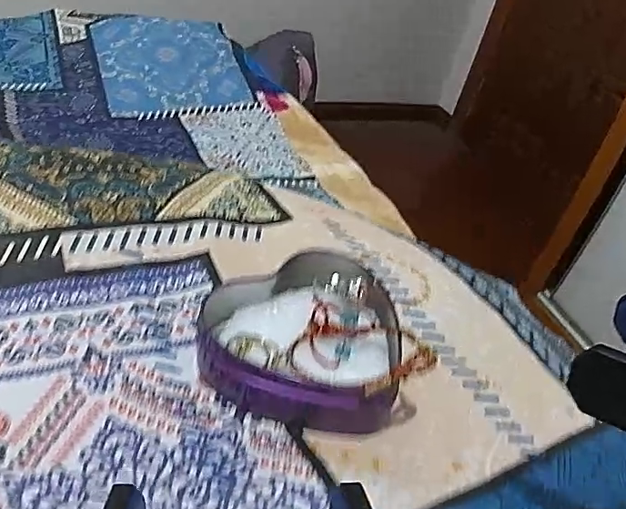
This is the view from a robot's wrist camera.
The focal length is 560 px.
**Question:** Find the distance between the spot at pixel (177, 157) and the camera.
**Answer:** About 2.0 feet.

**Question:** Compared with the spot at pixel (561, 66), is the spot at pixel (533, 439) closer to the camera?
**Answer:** Yes.

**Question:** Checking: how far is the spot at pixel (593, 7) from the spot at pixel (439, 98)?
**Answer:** About 2.7 feet.

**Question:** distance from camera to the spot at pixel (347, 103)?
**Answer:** About 6.7 feet.

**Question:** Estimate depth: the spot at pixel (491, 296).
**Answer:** About 1.2 feet.

